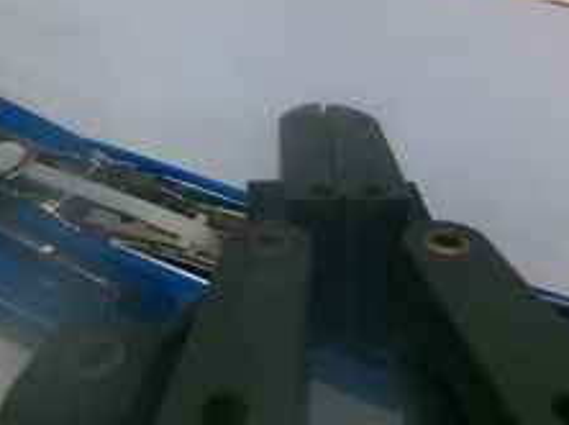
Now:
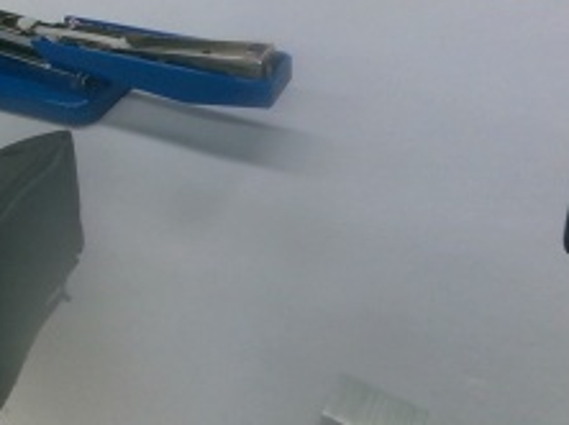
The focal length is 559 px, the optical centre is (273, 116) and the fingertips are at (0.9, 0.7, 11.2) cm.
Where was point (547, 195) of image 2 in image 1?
out of view
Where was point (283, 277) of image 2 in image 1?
out of view
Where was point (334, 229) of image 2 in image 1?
out of view
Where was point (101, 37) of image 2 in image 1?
[151, 207]
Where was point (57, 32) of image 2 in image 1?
[65, 182]
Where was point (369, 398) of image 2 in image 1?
out of view
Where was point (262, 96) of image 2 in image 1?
out of view
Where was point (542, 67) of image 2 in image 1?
out of view
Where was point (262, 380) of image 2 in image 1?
out of view
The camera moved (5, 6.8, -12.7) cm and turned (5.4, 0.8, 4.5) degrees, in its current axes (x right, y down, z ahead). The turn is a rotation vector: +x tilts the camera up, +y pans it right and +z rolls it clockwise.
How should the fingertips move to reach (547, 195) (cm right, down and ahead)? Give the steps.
In image 1: out of view, so can't triangulate
Depth by eye ≈ 20.4 cm
Right of the camera = (x - centre x) · depth / focal length = (547 - 273) · 20.4 / 559 = 10.0 cm
Down from the camera = (y - centre y) · depth / focal length = (195 - 116) · 20.4 / 559 = 2.9 cm
Offset = (right, down, depth) - fingertips = (10.0, 2.9, 20.4) - (0.9, 0.7, 11.2) = (9.1, 2.2, 9.2) cm
Between the fingers? no
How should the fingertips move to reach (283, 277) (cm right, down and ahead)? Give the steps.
In image 1: out of view, so can't triangulate
Depth by eye ≈ 18.0 cm
Right of the camera = (x - centre x) · depth / focal length = (283 - 273) · 18.0 / 559 = 0.3 cm
Down from the camera = (y - centre y) · depth / focal length = (277 - 116) · 18.0 / 559 = 5.2 cm
Offset = (right, down, depth) - fingertips = (0.3, 5.2, 18.0) - (0.9, 0.7, 11.2) = (-0.6, 4.5, 6.8) cm
Between the fingers? no
